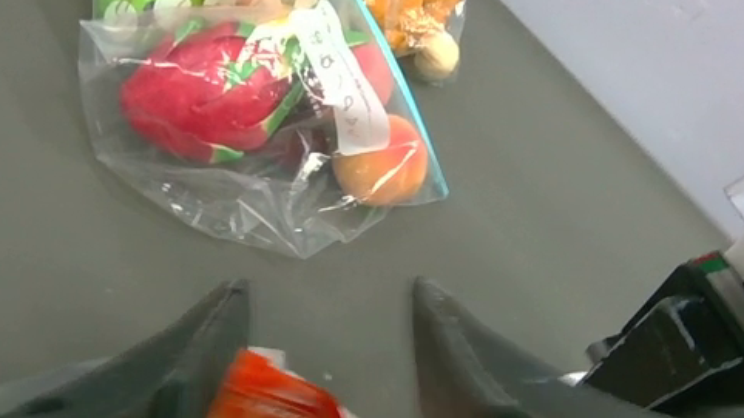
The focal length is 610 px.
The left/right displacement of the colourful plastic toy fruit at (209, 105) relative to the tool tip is 81 mm to the left.
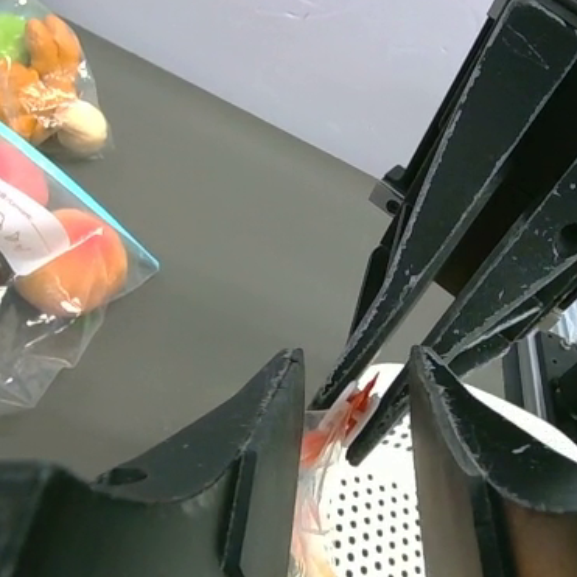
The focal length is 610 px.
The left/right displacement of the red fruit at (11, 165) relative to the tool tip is 218 mm to the left.
